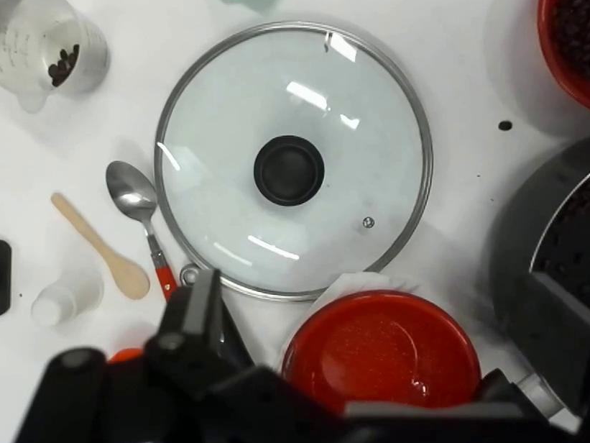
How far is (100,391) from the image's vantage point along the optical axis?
0.316ft

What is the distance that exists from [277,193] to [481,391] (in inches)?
9.06

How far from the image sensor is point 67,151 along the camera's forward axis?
1.588 ft

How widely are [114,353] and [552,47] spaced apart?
0.468 metres

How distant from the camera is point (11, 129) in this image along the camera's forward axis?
1.582 feet

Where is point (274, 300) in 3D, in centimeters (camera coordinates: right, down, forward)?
(-2.0, 7.6, 50.3)

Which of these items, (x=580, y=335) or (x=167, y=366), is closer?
(x=167, y=366)

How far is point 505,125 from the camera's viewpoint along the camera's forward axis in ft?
1.540

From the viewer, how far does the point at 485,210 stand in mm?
483

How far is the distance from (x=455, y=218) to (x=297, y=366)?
0.193 metres

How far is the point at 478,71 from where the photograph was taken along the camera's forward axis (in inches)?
18.25

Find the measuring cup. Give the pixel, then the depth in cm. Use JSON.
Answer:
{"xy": [12, 49], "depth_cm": 43.0}

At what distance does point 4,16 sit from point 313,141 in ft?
0.882

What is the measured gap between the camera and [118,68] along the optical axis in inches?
18.48

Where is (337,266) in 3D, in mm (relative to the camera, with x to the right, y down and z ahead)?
(39, 42, 494)

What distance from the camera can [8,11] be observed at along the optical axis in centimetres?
40.0

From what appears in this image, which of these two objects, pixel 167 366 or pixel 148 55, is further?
pixel 148 55

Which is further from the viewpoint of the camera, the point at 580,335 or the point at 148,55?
the point at 148,55
